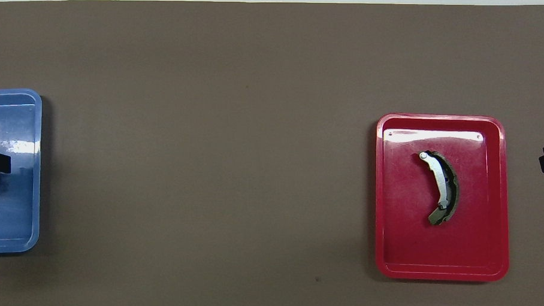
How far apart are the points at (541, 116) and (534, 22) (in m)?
0.205
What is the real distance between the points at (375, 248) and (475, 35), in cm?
51.2
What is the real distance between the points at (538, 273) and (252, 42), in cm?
76.1
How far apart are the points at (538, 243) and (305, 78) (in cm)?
58.7
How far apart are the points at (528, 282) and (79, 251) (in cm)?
91.9
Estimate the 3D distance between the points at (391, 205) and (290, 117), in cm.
27.8
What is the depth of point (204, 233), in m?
0.843
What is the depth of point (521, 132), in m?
0.868
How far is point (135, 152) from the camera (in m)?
0.867
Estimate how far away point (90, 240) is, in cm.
84.3
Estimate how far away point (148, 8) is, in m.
0.891
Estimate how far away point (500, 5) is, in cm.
90.1
